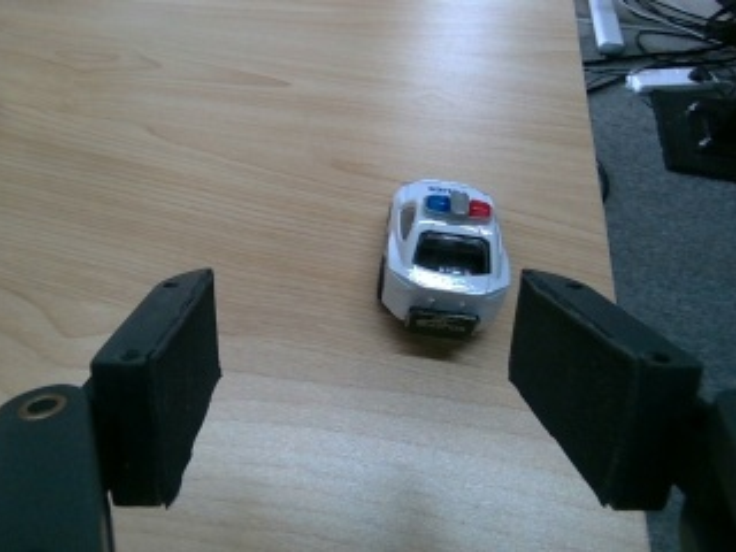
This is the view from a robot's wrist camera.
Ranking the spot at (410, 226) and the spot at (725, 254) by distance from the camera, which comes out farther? The spot at (725, 254).
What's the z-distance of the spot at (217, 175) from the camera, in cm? 21.4 centimeters.
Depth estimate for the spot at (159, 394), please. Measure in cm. 6.8 centimeters.
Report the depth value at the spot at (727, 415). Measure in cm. 6.7 centimeters.
